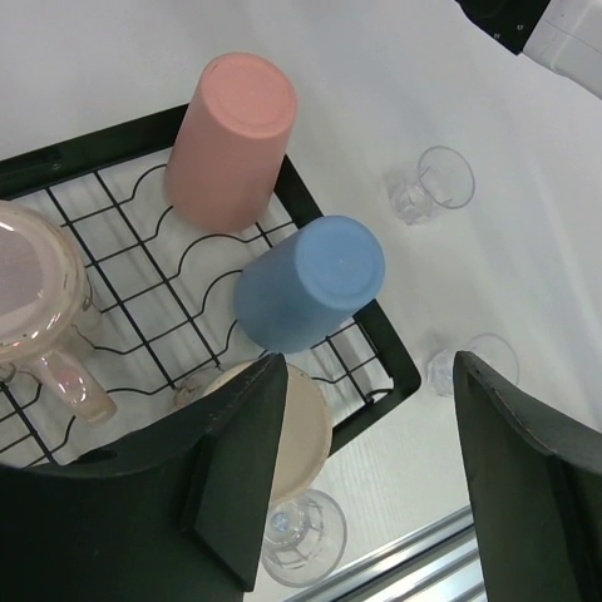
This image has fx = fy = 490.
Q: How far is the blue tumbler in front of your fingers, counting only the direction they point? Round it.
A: The along-axis distance from the fingertips to the blue tumbler works out to 4 inches.
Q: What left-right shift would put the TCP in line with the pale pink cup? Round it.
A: The arm's lateral step to align the jaws with the pale pink cup is 4 inches left.
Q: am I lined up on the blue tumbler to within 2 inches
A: No
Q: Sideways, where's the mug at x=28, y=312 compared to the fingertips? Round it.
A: The left/right displacement of the mug at x=28, y=312 relative to the tool tip is 7 inches left.
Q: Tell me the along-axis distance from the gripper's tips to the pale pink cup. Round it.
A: The forward distance from the fingertips along the gripper's axis to the pale pink cup is 8 inches.
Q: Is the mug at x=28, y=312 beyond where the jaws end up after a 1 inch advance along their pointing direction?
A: Yes
